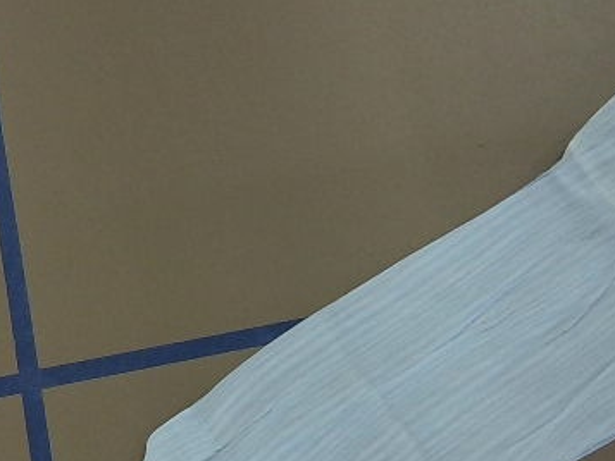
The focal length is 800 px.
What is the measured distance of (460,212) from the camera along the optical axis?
1.446 ft

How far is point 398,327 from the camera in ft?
1.36

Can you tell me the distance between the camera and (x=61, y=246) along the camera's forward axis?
40.2 cm

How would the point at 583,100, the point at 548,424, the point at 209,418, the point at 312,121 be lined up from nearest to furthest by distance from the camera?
the point at 209,418 < the point at 548,424 < the point at 312,121 < the point at 583,100

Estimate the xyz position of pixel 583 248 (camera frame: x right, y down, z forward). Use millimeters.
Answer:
(146, 10, 441)

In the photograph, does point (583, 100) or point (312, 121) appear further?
point (583, 100)

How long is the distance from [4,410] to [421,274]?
222mm

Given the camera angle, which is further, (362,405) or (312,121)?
(312,121)

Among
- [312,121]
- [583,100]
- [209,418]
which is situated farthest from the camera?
[583,100]

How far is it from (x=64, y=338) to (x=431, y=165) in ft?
0.70

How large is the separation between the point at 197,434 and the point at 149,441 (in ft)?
0.08

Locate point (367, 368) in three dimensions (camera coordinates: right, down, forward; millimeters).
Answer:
(30, 70, 406)

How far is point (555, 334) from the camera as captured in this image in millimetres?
426

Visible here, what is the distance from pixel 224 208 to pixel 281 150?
4.5cm

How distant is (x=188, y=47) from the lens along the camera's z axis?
1.448ft

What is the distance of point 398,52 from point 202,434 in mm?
236

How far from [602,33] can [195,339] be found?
11.53 inches

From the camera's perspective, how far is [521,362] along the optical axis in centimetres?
42.0

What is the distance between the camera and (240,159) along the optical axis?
42.9cm

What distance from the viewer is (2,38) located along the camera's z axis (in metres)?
0.43

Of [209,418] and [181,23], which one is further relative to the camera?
[181,23]

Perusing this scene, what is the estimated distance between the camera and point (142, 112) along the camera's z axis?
16.83 inches

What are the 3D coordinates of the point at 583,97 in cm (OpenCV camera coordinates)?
(15.4, -7.5, 47.0)
